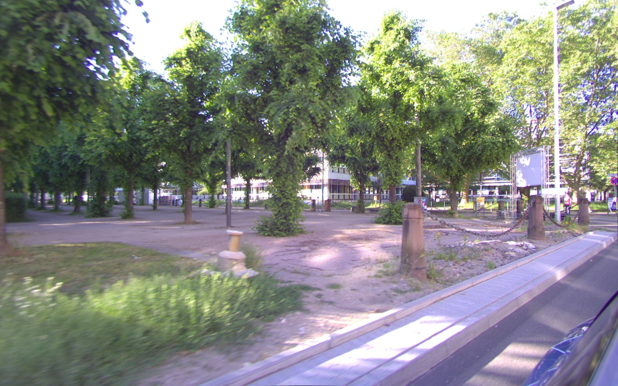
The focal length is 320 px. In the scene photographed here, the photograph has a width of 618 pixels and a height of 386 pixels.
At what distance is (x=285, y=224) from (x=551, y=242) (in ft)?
24.5

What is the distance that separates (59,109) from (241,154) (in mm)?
16084

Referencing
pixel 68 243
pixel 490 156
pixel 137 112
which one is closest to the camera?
pixel 68 243

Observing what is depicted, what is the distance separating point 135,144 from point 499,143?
20602 mm

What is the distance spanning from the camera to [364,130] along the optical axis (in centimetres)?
1408

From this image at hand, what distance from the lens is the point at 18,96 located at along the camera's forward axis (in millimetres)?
6773

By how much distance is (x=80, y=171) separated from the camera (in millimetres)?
23835

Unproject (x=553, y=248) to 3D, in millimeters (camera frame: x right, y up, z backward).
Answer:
(5987, -1365, -7686)

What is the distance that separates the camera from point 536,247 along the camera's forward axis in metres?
7.74

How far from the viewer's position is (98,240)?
993cm

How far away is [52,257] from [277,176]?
21.0 feet

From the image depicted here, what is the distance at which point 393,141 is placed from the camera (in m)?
15.3

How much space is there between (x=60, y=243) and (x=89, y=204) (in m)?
17.3

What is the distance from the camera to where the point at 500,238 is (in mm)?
8246

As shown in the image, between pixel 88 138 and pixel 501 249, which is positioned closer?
pixel 501 249

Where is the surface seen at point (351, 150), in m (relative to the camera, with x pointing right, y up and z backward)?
(3.59, 2.88, -24.47)

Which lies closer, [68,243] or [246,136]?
[68,243]

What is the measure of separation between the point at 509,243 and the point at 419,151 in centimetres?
1006

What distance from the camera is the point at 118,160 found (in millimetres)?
19496

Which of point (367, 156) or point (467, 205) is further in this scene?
point (467, 205)

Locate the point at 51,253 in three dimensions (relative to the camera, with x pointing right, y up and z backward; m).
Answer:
(-5.46, -1.32, -6.87)

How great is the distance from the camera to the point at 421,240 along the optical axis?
28.4ft

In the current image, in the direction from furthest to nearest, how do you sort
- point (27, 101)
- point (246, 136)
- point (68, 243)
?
point (246, 136) > point (68, 243) > point (27, 101)
